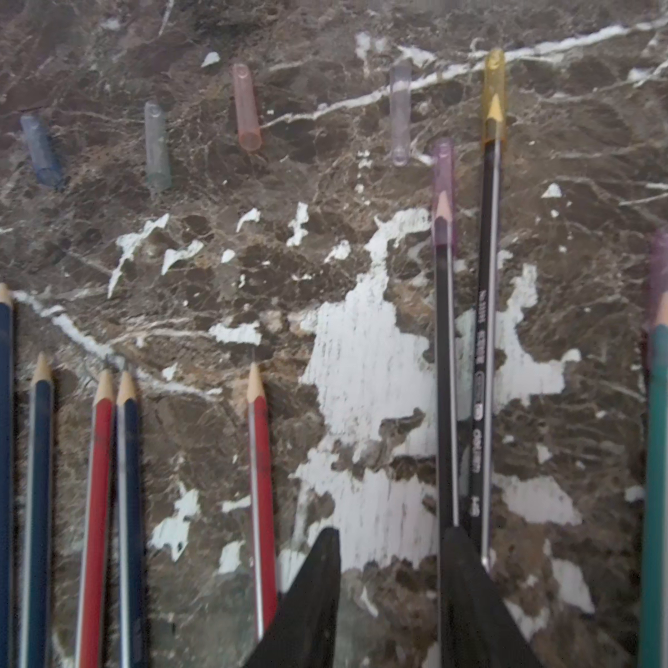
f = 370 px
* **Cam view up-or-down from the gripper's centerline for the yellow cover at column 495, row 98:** Up
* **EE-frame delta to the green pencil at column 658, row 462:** 3.2 inches to the right, then 0.2 inches up, then 0.9 inches forward
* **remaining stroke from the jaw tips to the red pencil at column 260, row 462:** 1.4 inches
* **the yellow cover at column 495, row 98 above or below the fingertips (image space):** Above
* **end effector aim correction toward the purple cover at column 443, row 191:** 0.8 inches to the right, then 2.7 inches up
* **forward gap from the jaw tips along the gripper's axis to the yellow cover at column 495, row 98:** 4.8 inches
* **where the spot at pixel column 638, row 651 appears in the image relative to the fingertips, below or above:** Below
